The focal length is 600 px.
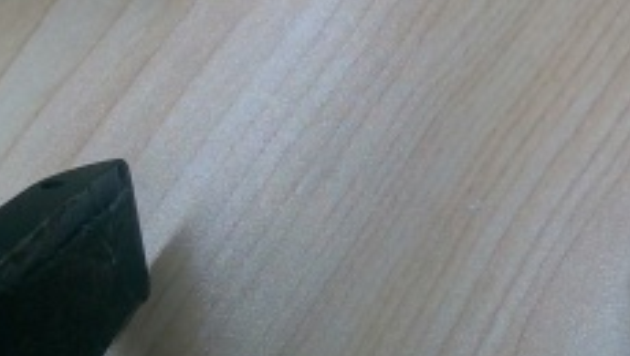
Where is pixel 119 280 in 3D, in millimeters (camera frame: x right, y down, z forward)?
(-25, 14, 81)

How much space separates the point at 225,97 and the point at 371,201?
0.110ft

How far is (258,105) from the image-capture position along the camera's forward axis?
4.35 inches

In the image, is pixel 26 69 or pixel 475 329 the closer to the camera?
pixel 475 329

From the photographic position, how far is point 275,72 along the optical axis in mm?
113

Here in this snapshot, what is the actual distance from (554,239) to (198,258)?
58mm

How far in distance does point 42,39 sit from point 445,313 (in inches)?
3.62

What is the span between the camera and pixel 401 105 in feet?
0.351

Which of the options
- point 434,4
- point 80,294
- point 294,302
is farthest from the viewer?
point 434,4

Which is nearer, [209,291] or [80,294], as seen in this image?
[80,294]

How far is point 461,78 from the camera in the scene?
0.108 metres

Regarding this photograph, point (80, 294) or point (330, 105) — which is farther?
point (330, 105)

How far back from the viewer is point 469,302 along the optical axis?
3.59 inches

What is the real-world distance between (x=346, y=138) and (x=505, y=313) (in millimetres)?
40

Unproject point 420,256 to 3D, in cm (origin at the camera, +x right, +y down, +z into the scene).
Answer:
(1.7, 1.3, 9.5)

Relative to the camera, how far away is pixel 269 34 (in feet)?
0.383

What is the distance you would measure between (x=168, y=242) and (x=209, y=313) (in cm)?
1.4

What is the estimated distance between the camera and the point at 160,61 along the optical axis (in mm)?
117

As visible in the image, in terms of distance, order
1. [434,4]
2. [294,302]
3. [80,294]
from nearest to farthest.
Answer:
[80,294] → [294,302] → [434,4]

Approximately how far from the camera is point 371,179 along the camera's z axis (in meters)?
0.102

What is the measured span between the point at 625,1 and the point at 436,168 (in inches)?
2.08

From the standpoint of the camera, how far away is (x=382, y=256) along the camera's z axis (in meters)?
0.096

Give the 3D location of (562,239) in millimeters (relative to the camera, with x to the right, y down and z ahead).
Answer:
(41, 10, 93)
